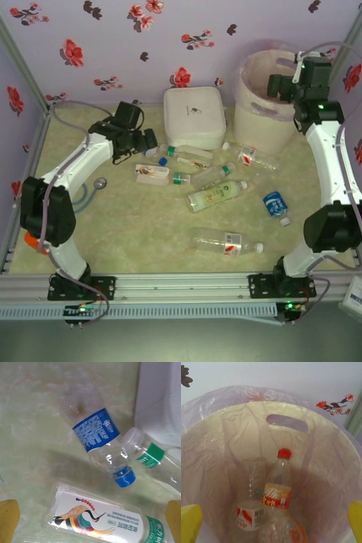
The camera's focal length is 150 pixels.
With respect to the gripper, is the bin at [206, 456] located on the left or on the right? Left, that's it.
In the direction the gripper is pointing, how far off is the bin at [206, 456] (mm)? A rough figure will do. 181 mm in the pointing direction.
